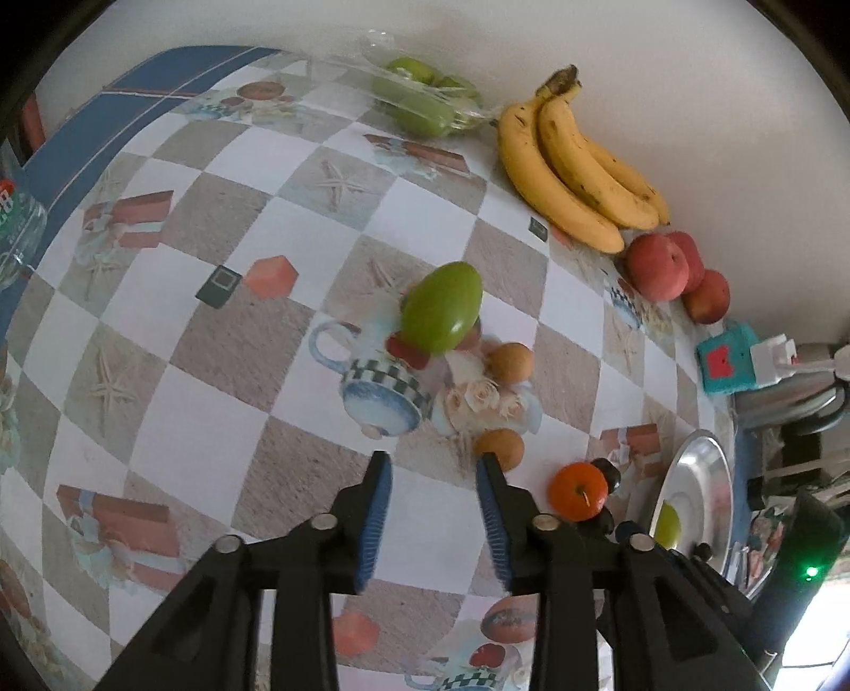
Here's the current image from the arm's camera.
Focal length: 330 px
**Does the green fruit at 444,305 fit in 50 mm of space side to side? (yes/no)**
yes

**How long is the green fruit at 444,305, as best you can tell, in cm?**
I make the green fruit at 444,305 about 5.2 cm.

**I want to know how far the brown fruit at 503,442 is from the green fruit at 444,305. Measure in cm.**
The distance is about 7.6 cm.

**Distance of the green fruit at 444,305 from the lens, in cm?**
Somewhere near 16.0 cm.

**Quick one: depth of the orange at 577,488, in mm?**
169 mm, roughly.

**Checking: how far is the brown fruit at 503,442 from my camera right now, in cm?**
Close to 16.4 cm.

